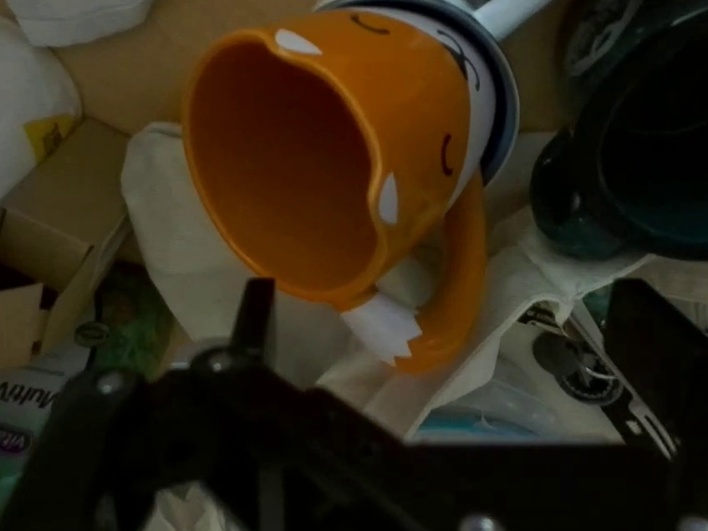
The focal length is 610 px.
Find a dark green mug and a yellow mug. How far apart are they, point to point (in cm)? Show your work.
Dark green mug: pixel (696, 170), depth ≈ 26.3 cm
Yellow mug: pixel (336, 178), depth ≈ 21.8 cm
Offset across the image ≈ 15.5 cm
Depth offset = 26.3 − 21.8 = 4.5 cm
Straight-line distance = √(offset across the image² + depth offset²) = √(15.5² + 4.5²) = 16.1 cm
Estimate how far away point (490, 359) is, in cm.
31.4
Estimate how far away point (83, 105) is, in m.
0.346
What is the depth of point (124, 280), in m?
0.401
